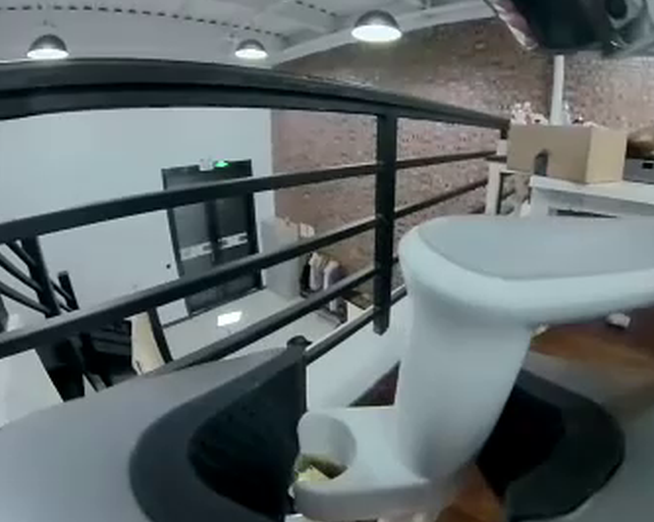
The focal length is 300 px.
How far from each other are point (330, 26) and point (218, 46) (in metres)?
2.267

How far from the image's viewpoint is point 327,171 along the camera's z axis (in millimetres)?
766

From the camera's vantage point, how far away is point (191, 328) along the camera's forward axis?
6.354m

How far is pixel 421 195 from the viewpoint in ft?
13.852

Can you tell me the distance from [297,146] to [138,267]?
13.152 ft

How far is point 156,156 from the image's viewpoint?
5.013m

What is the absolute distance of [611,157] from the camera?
0.511 m

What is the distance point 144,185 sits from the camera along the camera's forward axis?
5.069m

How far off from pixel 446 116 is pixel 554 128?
23.35 inches

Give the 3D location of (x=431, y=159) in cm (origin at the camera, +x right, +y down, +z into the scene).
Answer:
(40.8, -39.5, 107.2)

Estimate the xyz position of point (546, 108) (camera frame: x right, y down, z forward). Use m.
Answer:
(2.515, -1.693, 2.539)

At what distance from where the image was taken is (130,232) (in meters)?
5.175

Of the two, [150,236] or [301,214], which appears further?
[301,214]

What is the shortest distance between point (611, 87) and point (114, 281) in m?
8.046

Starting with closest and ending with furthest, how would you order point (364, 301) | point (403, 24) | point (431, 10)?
point (431, 10) → point (403, 24) → point (364, 301)

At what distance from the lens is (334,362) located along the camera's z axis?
3.538 feet

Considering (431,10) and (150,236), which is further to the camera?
(150,236)

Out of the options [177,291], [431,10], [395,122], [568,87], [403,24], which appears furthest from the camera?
[403,24]

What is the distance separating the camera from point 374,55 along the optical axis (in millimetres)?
3979

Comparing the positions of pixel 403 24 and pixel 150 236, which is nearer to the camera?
pixel 403 24

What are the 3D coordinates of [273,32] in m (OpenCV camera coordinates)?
(-1.299, -4.767, 5.187)

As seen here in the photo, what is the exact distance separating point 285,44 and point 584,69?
5823 mm

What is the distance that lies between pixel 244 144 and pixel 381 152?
601.8cm
